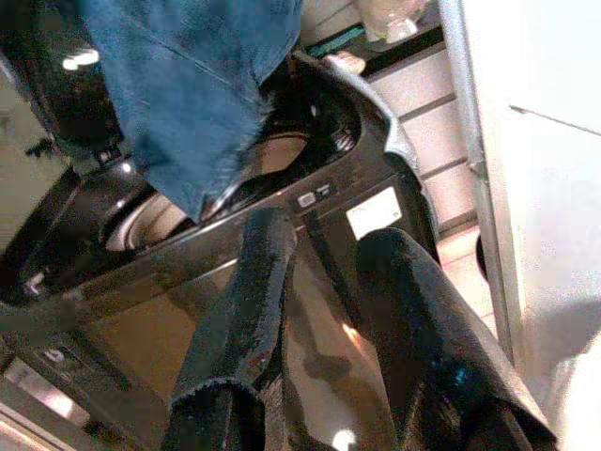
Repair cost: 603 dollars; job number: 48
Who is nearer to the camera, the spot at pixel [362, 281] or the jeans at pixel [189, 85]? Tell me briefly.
The spot at pixel [362, 281] is closest.
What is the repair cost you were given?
The repair cost is 603 dollars.
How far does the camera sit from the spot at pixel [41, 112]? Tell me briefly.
Close to 0.645 m.
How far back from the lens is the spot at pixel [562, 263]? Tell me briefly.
It's roughly 0.375 m from the lens.
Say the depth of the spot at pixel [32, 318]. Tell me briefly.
It's 0.441 m away.
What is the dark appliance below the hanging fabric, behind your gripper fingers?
It is a top-loading washing machine.
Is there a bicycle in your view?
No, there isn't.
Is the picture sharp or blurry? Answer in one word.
Blurry
